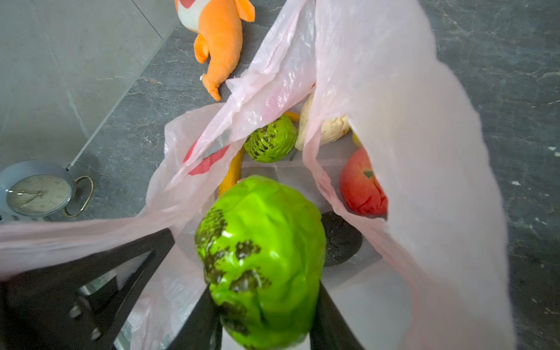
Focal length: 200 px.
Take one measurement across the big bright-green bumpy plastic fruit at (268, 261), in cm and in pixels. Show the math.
Real span ≈ 4.8 cm
Edge pixels: (204, 279), (325, 247)
Span in the image = √((325 - 204)² + (279 - 247)²) = 125 px
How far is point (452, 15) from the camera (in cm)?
28.4
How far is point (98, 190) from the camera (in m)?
0.37
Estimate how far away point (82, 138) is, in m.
0.47
